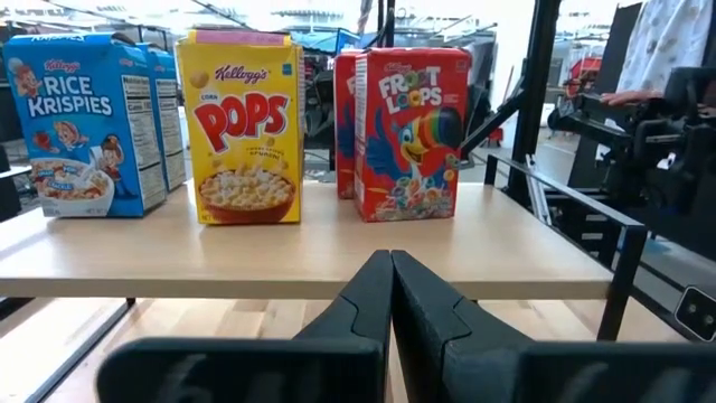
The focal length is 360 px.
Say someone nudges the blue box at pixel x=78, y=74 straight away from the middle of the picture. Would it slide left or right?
left
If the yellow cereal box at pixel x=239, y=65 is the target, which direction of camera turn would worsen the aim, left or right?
right
